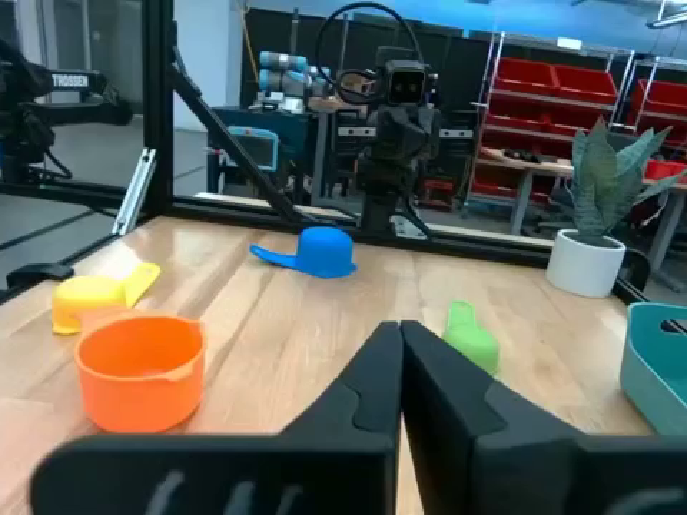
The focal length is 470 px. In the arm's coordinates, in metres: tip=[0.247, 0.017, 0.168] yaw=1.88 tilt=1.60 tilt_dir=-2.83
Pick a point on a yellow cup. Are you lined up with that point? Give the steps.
Yellow cup: at (86, 293)
Where the gripper would land if it went straight down: below the image
Gap right in the image ≈ -0.231 m
Gap up in the image ≈ 0.283 m
Image right, in the arm's axes = (cos(yaw), sin(yaw)) = (cos(1.88), sin(1.88)) = (-0.304, 0.953)
Image up, in the arm's axes = (-sin(yaw), cos(yaw)) = (-0.953, -0.304)
Move = gap right * image right + gap up * image up = -0.231 * (-0.304, 0.953) + 0.283 * (-0.953, -0.304) = (-0.199, -0.306) m
Target = tip + move = (0.247, 0.017) + (-0.199, -0.306) = (0.048, -0.289) m
Distance to move = sqrt((-0.199)^2 + (-0.306)^2) = 0.365 m
Lined up (within 0.02 m)? 0.365 >= 0.02, so no
